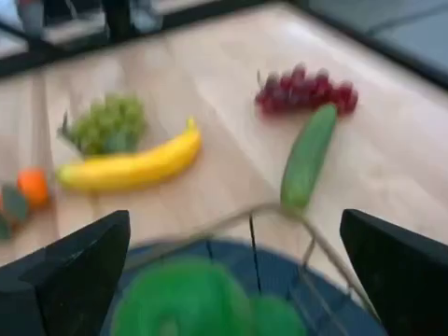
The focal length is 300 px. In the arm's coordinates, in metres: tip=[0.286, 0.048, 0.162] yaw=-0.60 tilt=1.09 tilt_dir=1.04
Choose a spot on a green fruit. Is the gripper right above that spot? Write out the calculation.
Green fruit: pixel (187, 299)
Spot straight below the gripper: below the picture
Gap right in the picture ≈ -0.025 m
Gap up in the picture ≈ -0.013 m (measured parallel to the ground, though from here the point appears above the landing spot)
Picture right, in the arm's axes = (cos(yaw), sin(yaw)) = (cos(-0.60), sin(-0.60)) = (0.825, -0.565)
Picture up, in the arm's axes = (-sin(yaw), cos(yaw)) = (0.565, 0.825)
Move = gap right × picture right + gap up × picture up = -0.025 × (0.825, -0.565) + (-0.013) × (0.565, 0.825) = (-0.028, 0.003) m
Goal = tip + move = (0.286, 0.048) + (-0.028, 0.003) = (0.258, 0.051) m
Length of the move = √((-0.028)² + 0.003²) = 0.028 m
Lined up (within 0.02 m)? 0.028 ≥ 0.02, so no
